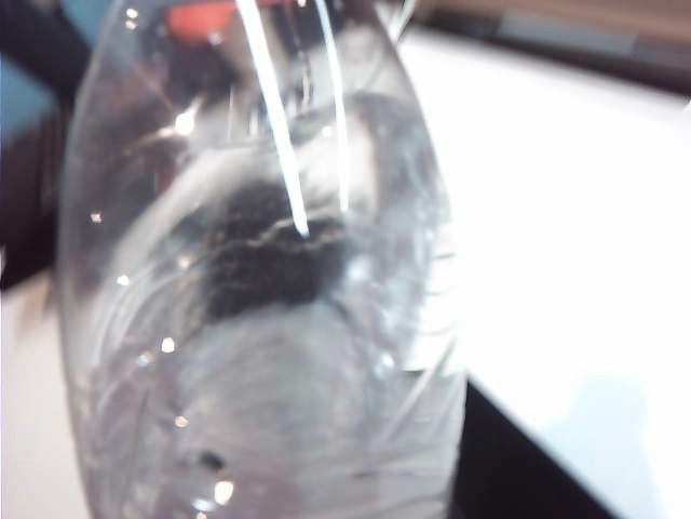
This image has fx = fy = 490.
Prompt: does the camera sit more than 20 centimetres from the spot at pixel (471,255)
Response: Yes.

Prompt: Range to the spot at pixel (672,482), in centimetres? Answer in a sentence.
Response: The spot at pixel (672,482) has a depth from the camera of 21.9 centimetres.

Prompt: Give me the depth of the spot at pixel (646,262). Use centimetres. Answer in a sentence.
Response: Measured from the camera, the spot at pixel (646,262) is 28.9 centimetres away.

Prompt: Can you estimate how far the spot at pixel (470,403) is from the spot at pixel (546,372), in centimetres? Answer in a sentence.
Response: The direct distance between the spot at pixel (546,372) and the spot at pixel (470,403) works out to 4.6 centimetres.

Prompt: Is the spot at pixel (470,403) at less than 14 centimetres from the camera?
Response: No.

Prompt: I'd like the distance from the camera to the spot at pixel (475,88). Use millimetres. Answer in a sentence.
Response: From the viewpoint of this photo, the spot at pixel (475,88) is 458 millimetres away.

